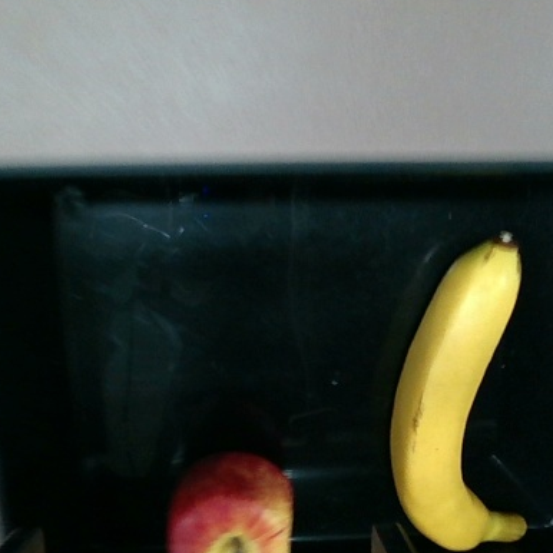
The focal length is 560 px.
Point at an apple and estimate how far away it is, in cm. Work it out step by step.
Location: (231, 509)
Edge pixels: (168, 522), (291, 527)
Span in the image = √((291 − 168)² + (527 − 522)²) = 123 px
Real span ≈ 6.2 cm
Depth = focal length × real span ÷ span in the image = 560 × 6.2 ÷ 123 = 28.2 cm
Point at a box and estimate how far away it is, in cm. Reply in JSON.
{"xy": [166, 315], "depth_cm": 30.4}
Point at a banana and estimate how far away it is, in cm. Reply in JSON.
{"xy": [469, 311], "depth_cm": 27.6}
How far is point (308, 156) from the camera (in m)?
0.286
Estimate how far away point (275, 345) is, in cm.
31.3
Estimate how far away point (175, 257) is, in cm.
29.5
